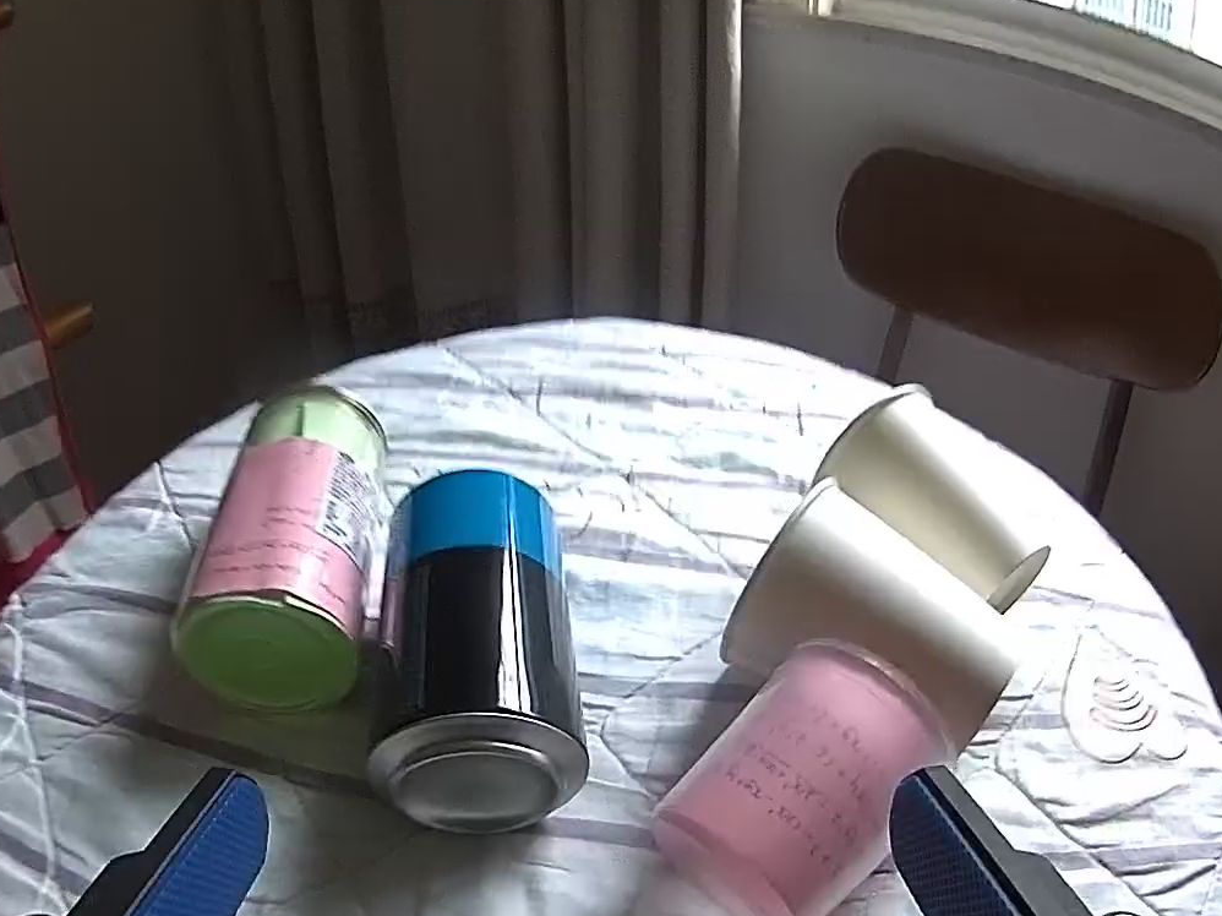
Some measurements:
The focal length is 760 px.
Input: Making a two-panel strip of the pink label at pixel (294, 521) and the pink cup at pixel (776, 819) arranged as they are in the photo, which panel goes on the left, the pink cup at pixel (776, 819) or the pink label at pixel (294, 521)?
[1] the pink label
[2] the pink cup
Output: [1] the pink label
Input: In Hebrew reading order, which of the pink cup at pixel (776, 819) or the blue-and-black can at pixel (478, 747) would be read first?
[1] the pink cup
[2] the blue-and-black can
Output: [1] the pink cup
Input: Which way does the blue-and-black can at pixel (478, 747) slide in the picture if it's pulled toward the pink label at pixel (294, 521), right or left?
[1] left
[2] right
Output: [1] left
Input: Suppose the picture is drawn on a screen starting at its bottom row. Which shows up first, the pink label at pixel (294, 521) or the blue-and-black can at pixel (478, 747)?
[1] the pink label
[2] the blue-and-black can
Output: [2] the blue-and-black can
